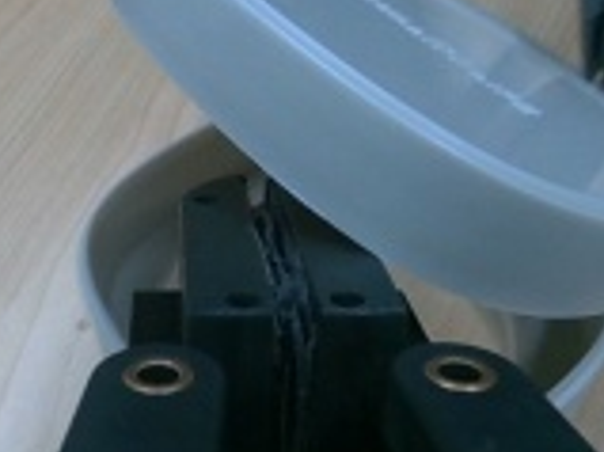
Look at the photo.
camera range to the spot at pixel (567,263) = 99 millimeters
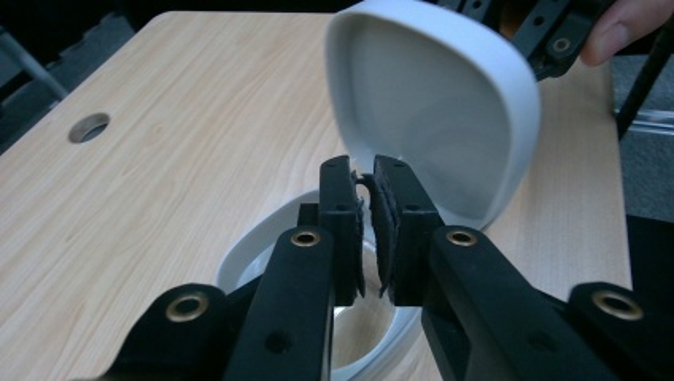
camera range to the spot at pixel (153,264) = 276 millimeters
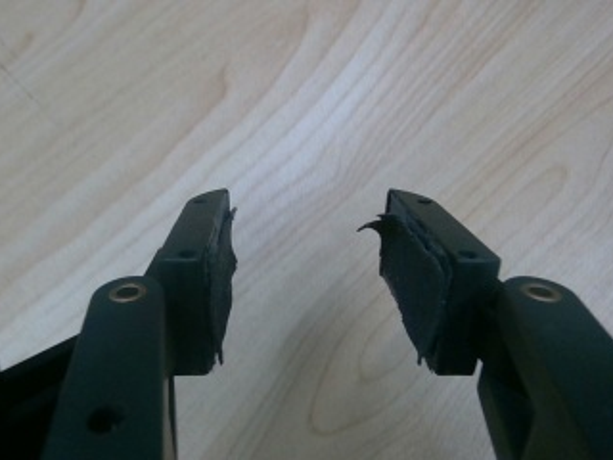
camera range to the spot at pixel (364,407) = 130 millimeters
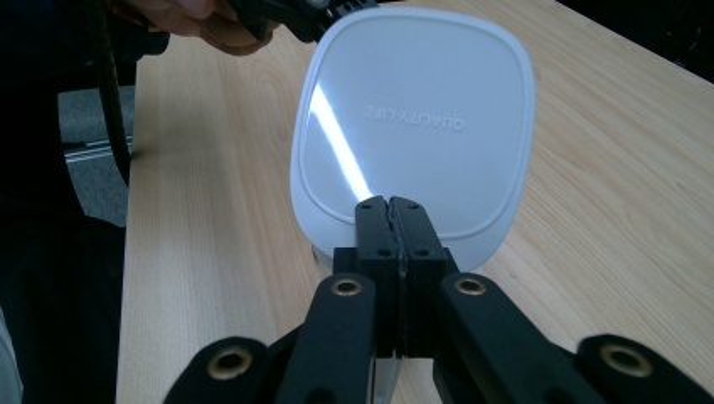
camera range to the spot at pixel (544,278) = 240 millimeters
